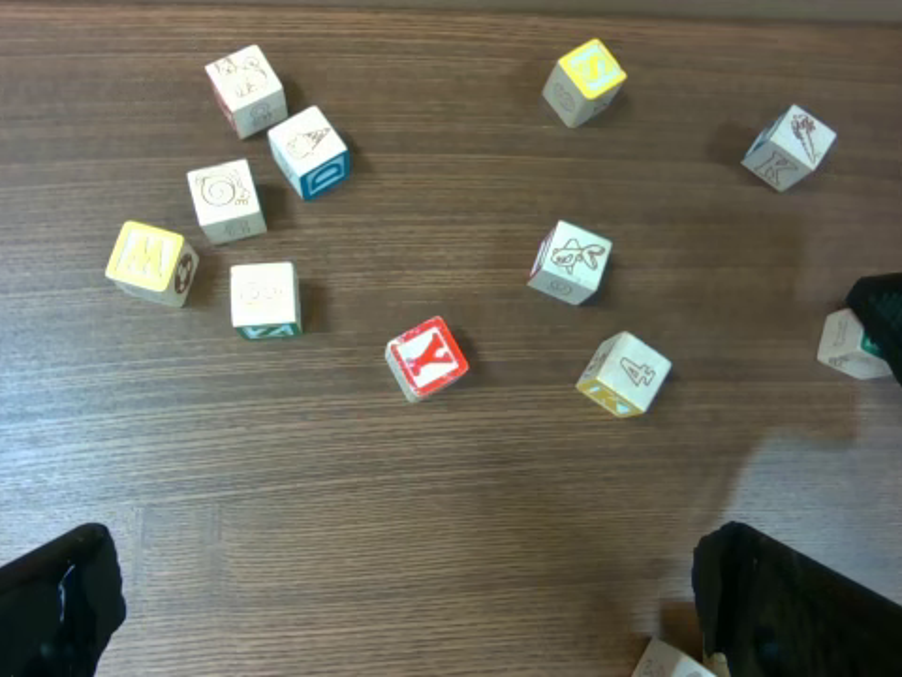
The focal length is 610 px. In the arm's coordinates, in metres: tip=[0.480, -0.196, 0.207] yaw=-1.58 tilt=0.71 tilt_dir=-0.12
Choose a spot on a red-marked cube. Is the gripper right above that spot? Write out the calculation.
Red-marked cube: at (423, 354)
Where the gripper would land: (376, 514)
Gap right in the picture ≈ 0.020 m
Gap up in the picture ≈ 0.074 m
Picture right, in the arm's axes = (cos(yaw), sin(yaw)) = (cos(-1.58), sin(-1.58)) = (-0.009, -1.000)
Picture up, in the arm's axes = (-sin(yaw), cos(yaw)) = (1.000, -0.009)
Move = gap right · picture right + gap up · picture up = 0.020 · (-0.009, -1.000) + 0.074 · (1.000, -0.009) = (0.074, -0.021) m
Target = tip + move = (0.480, -0.196) + (0.074, -0.021) = (0.554, -0.217) m
Length of the move = √(0.074² + (-0.021)²) = 0.077 m
Lined up (within 0.02 m)? 0.077 ≥ 0.02, so no
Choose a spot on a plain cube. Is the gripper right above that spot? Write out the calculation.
Plain cube: at (311, 151)
Where the gripper would land: (376, 514)
Gap right in the picture ≈ -0.038 m
Gap up in the picture ≈ 0.178 m
Picture right, in the arm's axes = (cos(yaw), sin(yaw)) = (cos(-1.58), sin(-1.58)) = (-0.009, -1.000)
Picture up, in the arm's axes = (-sin(yaw), cos(yaw)) = (1.000, -0.009)
Move = gap right · picture right + gap up · picture up = -0.038 · (-0.009, -1.000) + 0.178 · (1.000, -0.009) = (0.178, 0.036) m
Target = tip + move = (0.480, -0.196) + (0.178, 0.036) = (0.658, -0.160) m
Length of the move = √(0.178² + 0.036²) = 0.182 m
Lined up (within 0.02 m)? 0.182 ≥ 0.02, so no
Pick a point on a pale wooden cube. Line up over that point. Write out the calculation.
Pale wooden cube: at (790, 147)
Where the gripper would land: (376, 514)
Gap right in the picture ≈ 0.225 m
Gap up in the picture ≈ 0.198 m
Picture right, in the arm's axes = (cos(yaw), sin(yaw)) = (cos(-1.58), sin(-1.58)) = (-0.009, -1.000)
Picture up, in the arm's axes = (-sin(yaw), cos(yaw)) = (1.000, -0.009)
Move = gap right · picture right + gap up · picture up = 0.225 · (-0.009, -1.000) + 0.198 · (1.000, -0.009) = (0.196, -0.227) m
Target = tip + move = (0.480, -0.196) + (0.196, -0.227) = (0.676, -0.423) m
Length of the move = √(0.196² + (-0.227)²) = 0.300 m
Lined up already (within 0.02 m)? 0.300 ≥ 0.02, so no
